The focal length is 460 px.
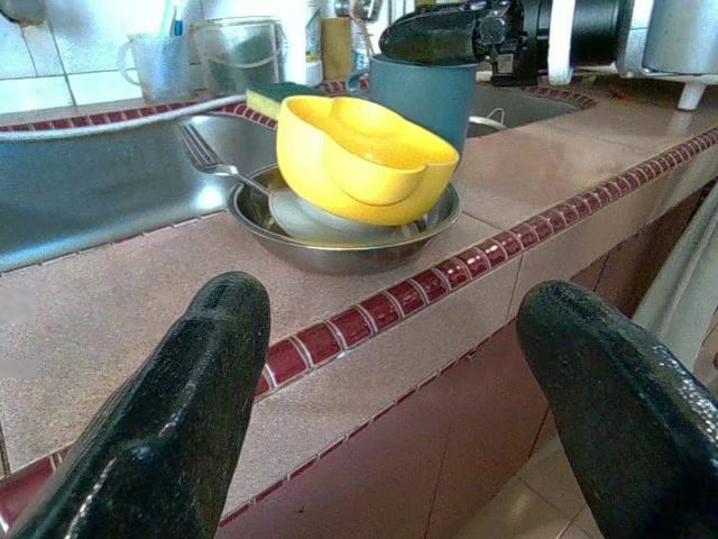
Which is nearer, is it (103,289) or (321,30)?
(103,289)

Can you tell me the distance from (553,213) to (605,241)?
0.359ft

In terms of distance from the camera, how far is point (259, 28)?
614 mm

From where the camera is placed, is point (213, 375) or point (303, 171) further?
point (303, 171)

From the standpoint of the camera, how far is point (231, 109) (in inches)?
23.77

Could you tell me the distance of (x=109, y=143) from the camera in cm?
54.6

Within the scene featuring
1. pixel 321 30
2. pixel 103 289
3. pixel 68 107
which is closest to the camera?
pixel 103 289

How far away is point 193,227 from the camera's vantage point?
30.9cm

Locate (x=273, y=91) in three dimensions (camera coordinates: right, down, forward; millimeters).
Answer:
(-112, -216, 561)

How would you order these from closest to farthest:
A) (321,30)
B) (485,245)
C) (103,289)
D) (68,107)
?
1. (103,289)
2. (485,245)
3. (68,107)
4. (321,30)

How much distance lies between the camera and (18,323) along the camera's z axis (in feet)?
0.722

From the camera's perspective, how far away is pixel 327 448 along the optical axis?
251 mm

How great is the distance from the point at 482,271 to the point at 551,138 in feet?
1.025

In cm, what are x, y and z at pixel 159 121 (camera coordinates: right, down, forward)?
(-25.8, -18.2, 57.1)

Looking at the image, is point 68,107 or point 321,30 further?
point 321,30

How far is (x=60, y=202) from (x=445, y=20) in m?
0.499

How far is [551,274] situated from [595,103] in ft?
1.624

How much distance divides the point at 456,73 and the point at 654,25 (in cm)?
11.8

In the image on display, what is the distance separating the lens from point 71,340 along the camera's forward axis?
8.33 inches

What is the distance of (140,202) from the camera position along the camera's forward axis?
60.5 cm

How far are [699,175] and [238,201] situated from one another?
1.941ft

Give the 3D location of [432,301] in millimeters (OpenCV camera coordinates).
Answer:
(40, 21, 261)

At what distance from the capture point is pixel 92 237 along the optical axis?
22.52 inches
